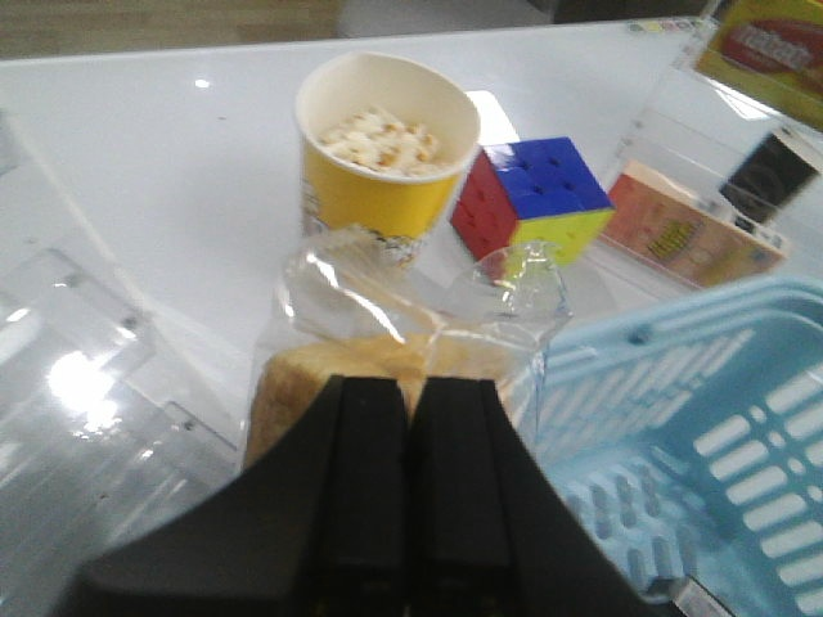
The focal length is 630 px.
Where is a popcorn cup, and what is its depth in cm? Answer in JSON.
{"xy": [399, 208], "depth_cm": 39.2}
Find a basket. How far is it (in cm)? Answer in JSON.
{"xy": [678, 440], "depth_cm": 47.5}
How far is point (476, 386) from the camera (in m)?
0.112
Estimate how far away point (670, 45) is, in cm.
86.7
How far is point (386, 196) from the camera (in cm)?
37.8
